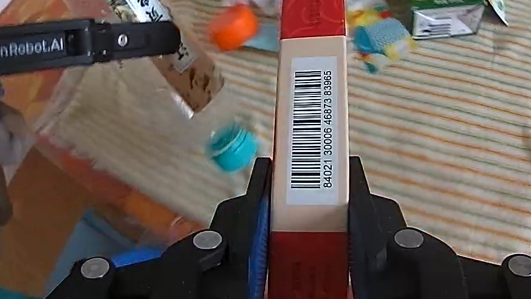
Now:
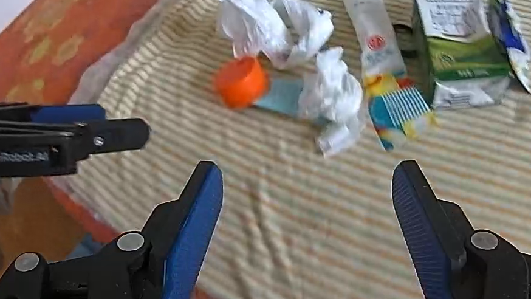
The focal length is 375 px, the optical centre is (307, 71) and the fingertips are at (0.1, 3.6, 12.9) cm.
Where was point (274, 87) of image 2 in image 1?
[264, 30]
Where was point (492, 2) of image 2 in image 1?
out of view
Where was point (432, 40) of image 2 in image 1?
out of view
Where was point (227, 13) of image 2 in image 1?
out of view
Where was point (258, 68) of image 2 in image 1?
[248, 13]
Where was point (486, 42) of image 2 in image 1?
out of view
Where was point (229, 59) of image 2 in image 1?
[220, 10]
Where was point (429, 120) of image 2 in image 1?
[410, 44]
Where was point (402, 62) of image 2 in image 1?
out of view
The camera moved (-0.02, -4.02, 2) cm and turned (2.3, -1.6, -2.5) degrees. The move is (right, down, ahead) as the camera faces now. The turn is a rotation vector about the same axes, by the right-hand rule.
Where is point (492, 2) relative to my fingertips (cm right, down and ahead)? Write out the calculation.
In image 1: out of view, so can't triangulate
Estimated depth ≈ 29.4 cm
Right of the camera ≈ 16.1 cm
Down from the camera ≈ -6.0 cm
Offset = (right, down, depth) − fingertips = (16.1, -6.0, 29.4) − (0.1, 3.6, 12.9) = (16.0, -9.6, 16.5) cm
Would the fingertips close on that exact spot? no
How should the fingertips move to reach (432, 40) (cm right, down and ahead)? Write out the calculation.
In image 1: out of view, so can't triangulate
Estimated depth ≈ 28.0 cm
Right of the camera ≈ 9.7 cm
Down from the camera ≈ -2.4 cm
Offset = (right, down, depth) − fingertips = (9.7, -2.4, 28.0) − (0.1, 3.6, 12.9) = (9.6, -6.0, 15.1) cm
Would the fingertips close on that exact spot? no
